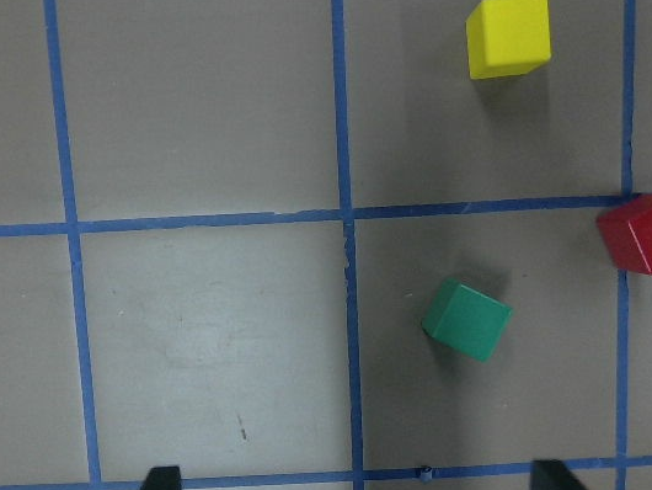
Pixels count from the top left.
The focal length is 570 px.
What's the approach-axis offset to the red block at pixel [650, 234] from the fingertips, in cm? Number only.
29.5

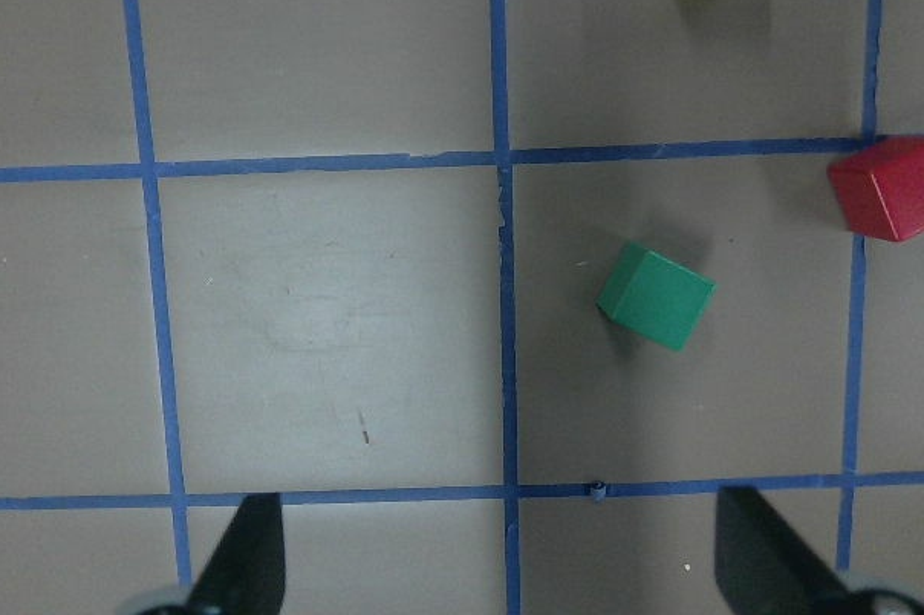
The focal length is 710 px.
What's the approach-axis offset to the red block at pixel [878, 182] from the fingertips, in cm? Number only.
27.5

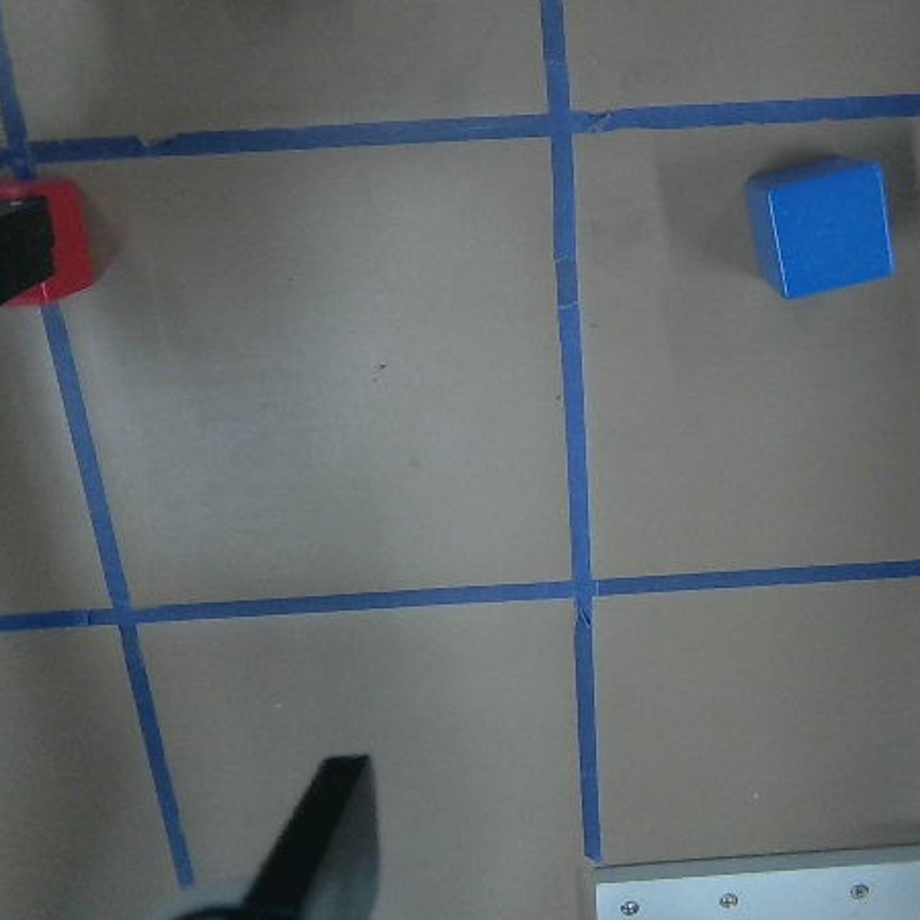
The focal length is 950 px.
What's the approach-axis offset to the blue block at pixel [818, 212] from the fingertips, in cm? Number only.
25.8

